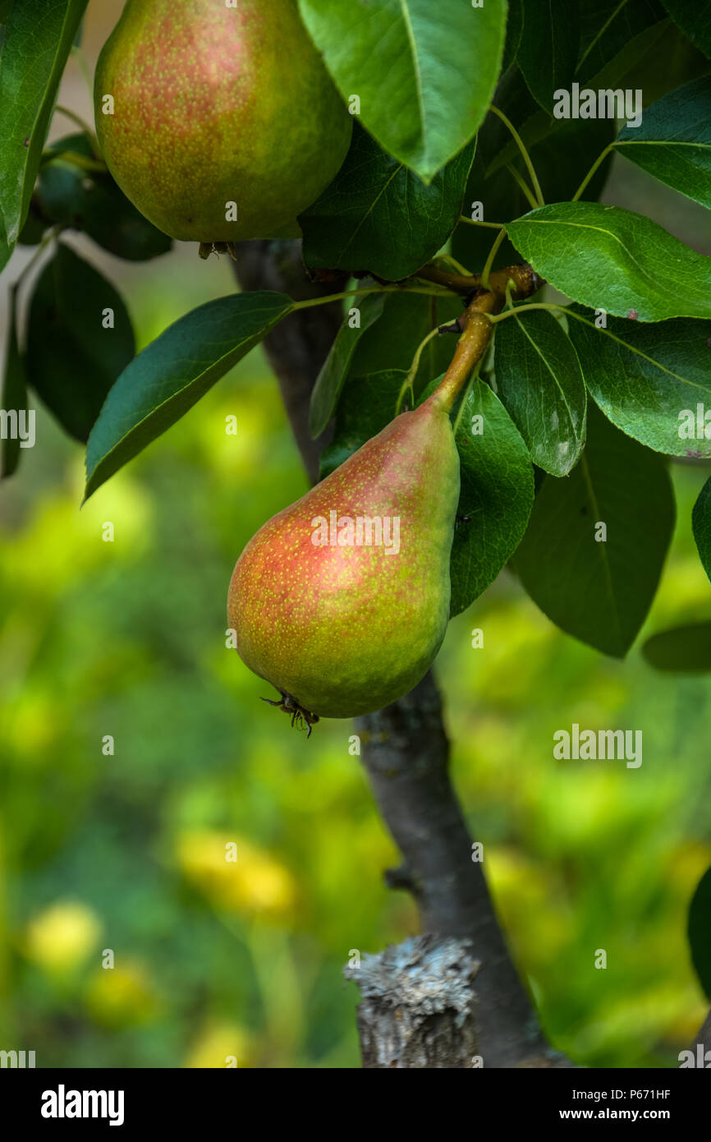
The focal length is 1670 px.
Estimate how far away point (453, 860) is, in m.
0.59
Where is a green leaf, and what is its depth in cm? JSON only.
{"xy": [589, 563], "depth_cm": 52.2}
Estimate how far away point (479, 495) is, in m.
0.42
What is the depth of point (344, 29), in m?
0.35
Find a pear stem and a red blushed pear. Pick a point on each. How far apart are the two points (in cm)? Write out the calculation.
Pear stem: at (479, 320), depth ≈ 41.9 cm
Red blushed pear: at (351, 585), depth ≈ 38.9 cm
Difference across the image ≈ 7.3 cm
Depth difference = 41.9 - 38.9 = 3.0 cm
Total distance = sqrt(difference across the image^2 + depth difference^2) = sqrt(7.3^2 + 3.0^2) = 7.9 cm
